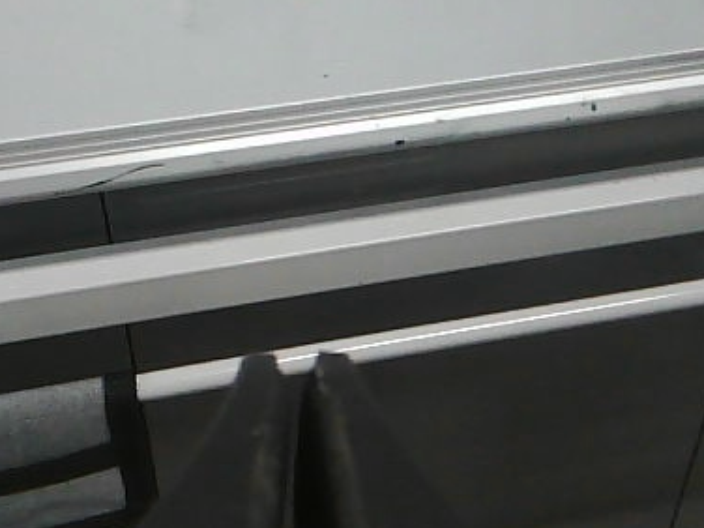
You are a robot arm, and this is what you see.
How much distance separates the camera from the point at [332, 191] in mm? Roughly is fine. Answer: It's 306 millimetres away.
How far from the camera would you say the point at [401, 10] is in mm? Roughly is fine. Answer: Depth: 261 millimetres.
Who's closer to the camera, the point at [508, 167] or the point at [259, 8]? Answer: The closer one is the point at [259, 8].
Which one is more in the foreground, the point at [8, 497] or the point at [519, 75]? Answer: The point at [519, 75] is nearer.
Need depth of the point at [264, 384] from the camera. Answer in mm. Roughly is fine. Answer: Roughly 102 millimetres from the viewpoint.
